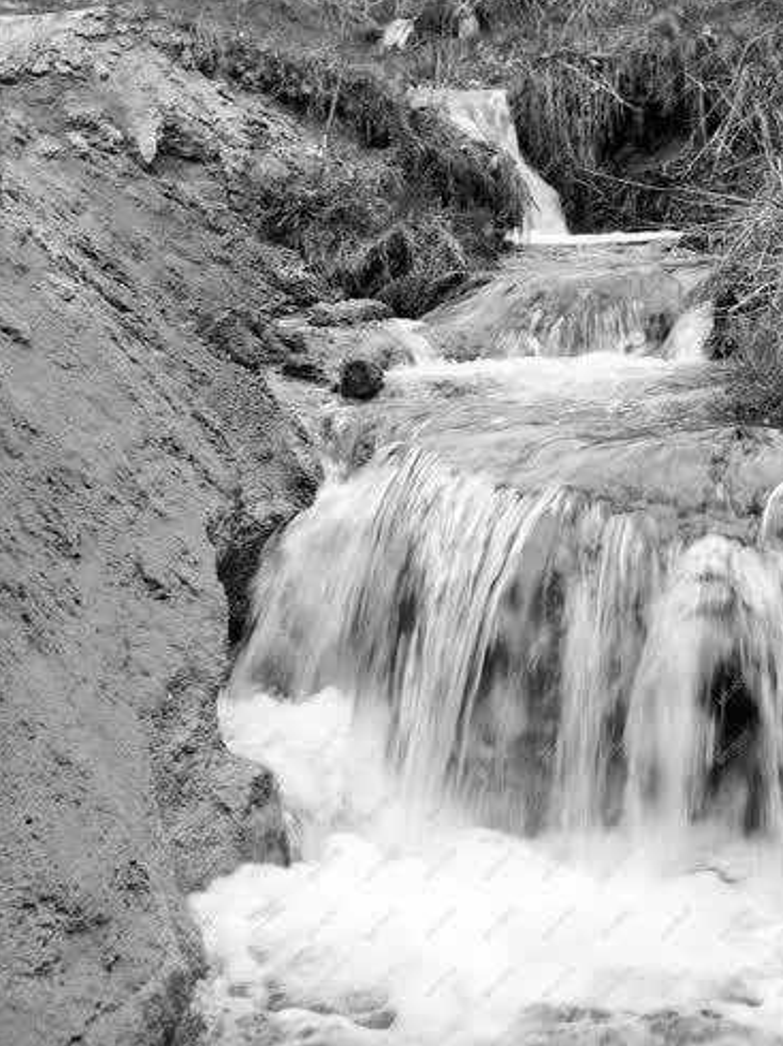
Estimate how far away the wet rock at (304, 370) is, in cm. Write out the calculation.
Edges: (281, 365), (328, 378)
Actual size ≈ 22.1 cm
Size in the image = √((328 - 281)² + (378 - 365)²) = 49 px
Focal length ≈ 1330 px
Depth = focal length × actual size / size in the image = 1330 × 22.1 / 49 = 599.9 cm
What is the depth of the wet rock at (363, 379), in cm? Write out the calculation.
Edges: (337, 381), (384, 381)
Actual size ≈ 20.5 cm
Size in the image = 384 - 337 = 47 px
Depth = focal length × actual size / size in the image = 1330 × 20.5 / 47 = 580.1 cm
